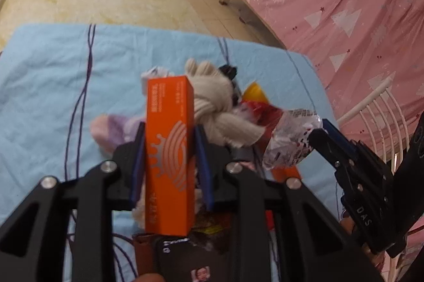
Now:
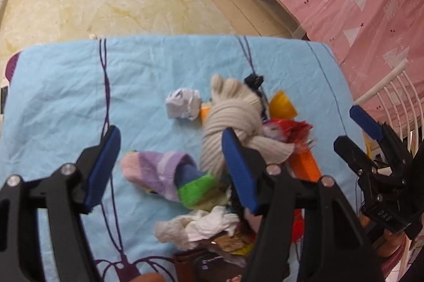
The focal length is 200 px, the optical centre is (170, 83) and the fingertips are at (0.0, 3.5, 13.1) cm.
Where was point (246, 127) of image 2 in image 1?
[214, 99]
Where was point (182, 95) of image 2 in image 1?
[157, 72]
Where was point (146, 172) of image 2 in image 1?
[113, 135]
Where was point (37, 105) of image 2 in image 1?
[22, 71]
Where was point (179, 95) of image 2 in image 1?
[154, 72]
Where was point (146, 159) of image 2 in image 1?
[115, 122]
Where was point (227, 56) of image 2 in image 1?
[205, 51]
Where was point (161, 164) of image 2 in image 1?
[128, 124]
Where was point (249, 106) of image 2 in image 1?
[221, 84]
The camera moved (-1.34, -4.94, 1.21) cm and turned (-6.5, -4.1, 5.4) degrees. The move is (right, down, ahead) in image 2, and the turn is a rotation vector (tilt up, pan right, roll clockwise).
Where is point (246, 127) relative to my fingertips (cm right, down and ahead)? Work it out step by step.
Same point in image 1: (214, 99)
Lens distortion: small
With the camera's turn undone = (214, 99) rotated by (6.5, 4.1, -5.4) degrees = (229, 71)
Shift in y = 71 - 127 = -56 px
Pixels from centre = 71 - 83 = -12 px
Depth = (focal length × move down - pixels from centre × move ahead) / shift = (200 × (-4.94) - (-12) × 1.21) / (-56) = (-988 - (-14.52)) / (-56) = -973.48 / (-56) = 17.4 cm
Right of the camera ≈ 7.0 cm
Down from the camera ≈ 4.1 cm
Offset = (right, down, depth) - fingertips = (7.0, 4.1, 17.4) - (0.0, 3.5, 13.1) = (7.0, 0.6, 4.3) cm
Between the fingers? no
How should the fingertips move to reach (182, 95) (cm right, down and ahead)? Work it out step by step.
Same point in image 1: (157, 72)
Lens distortion: small
With the camera's turn undone = (157, 72) rotated by (6.5, 4.1, -5.4) degrees = (169, 50)
Shift in y = 50 - 95 = -45 px
Pixels from centre = 50 - 83 = -33 px
Depth = (focal length × move down - pixels from centre × move ahead) / shift = (200 × (-4.94) - (-33) × 1.21) / (-45) = (-988 - (-39.93)) / (-45) = -948.07 / (-45) = 21.1 cm
Right of the camera = (x - centre x) × depth / focal length = (182 - 170) × 21.1 / 200 = 1.3 cm
Down from the camera = (y - centre y) × depth / focal length = (95 - 83) × 21.1 / 200 = 1.3 cm
Offset = (right, down, depth) - fingertips = (1.3, 1.3, 21.1) - (0.0, 3.5, 13.1) = (1.3, -2.2, 8.0) cm
Between the fingers? no
